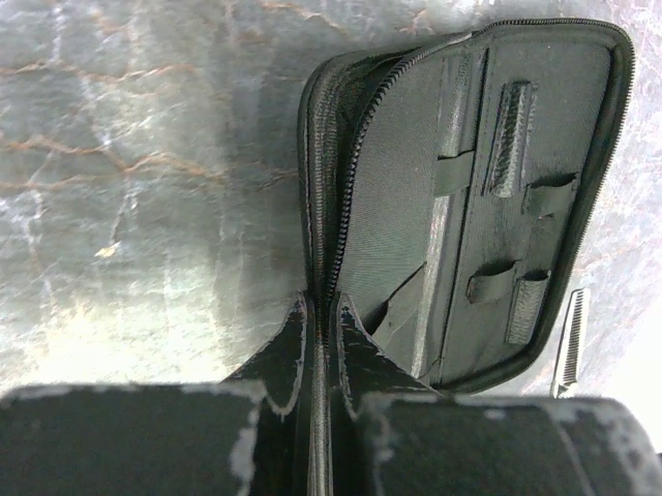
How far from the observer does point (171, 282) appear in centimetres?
14.9

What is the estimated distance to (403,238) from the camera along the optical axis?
20.4cm

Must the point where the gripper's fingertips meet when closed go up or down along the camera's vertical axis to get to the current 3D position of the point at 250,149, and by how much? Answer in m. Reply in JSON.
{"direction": "up", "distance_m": 0.051}

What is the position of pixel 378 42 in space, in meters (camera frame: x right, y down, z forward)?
(0.017, -0.074, 0.161)

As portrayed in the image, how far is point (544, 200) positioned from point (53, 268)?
254 millimetres

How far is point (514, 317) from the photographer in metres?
0.30

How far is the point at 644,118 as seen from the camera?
33.8cm

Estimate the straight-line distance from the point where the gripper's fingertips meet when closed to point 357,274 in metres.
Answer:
0.04

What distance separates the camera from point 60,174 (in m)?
0.12

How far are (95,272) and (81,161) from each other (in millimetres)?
34

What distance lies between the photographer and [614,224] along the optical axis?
1.285 feet

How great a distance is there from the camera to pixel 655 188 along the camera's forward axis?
42.1cm

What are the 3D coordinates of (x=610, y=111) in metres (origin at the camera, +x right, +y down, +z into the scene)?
(0.163, -0.080, 0.260)

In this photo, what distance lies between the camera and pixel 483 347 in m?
0.30

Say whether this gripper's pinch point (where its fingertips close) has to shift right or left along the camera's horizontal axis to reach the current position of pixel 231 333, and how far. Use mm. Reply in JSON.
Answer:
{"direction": "left", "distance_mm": 36}

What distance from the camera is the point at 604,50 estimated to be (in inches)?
9.46

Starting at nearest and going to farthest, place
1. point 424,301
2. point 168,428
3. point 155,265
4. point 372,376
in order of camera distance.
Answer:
point 168,428 < point 372,376 < point 155,265 < point 424,301

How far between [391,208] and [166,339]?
0.10 m

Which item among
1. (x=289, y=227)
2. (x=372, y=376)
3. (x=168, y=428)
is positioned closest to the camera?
(x=168, y=428)

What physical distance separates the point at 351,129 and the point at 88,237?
9.1 centimetres

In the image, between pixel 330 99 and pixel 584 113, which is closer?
pixel 330 99

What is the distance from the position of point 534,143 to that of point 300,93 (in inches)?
5.93

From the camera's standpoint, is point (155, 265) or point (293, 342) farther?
point (155, 265)

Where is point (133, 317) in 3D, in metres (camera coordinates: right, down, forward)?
(-0.065, 0.023, 0.146)

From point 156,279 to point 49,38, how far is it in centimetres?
7.3

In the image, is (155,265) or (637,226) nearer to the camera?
(155,265)

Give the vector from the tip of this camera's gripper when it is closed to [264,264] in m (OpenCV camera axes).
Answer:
(-0.023, -0.013, 0.021)
